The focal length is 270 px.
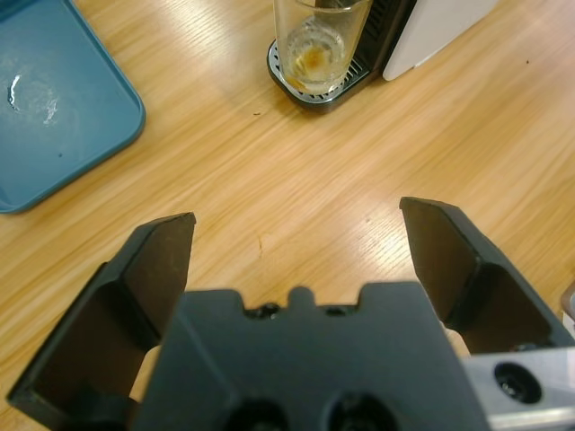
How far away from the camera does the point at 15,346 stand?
0.220 metres

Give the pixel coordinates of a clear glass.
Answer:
(320, 40)

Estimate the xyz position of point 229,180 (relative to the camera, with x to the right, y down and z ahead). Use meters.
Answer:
(-0.061, -0.050, 0.255)

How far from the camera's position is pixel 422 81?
285mm

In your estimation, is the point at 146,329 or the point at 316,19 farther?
the point at 316,19

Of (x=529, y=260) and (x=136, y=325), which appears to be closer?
(x=136, y=325)

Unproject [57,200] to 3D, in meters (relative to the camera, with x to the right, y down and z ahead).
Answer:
(-0.217, -0.030, 0.243)

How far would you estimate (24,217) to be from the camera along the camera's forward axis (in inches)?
9.38

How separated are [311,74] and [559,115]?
0.947 ft

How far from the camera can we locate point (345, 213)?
0.256 m

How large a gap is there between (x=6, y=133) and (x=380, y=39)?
0.359 meters

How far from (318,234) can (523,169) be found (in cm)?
22.6

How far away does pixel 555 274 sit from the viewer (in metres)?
0.256

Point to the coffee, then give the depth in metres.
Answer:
[312, 59], 0.208 metres

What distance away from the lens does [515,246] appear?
259 mm

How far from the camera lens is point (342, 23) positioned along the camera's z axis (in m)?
0.178

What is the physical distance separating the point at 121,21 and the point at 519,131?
17.35 inches

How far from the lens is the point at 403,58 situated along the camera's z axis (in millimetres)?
248

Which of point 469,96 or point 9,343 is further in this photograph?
point 469,96
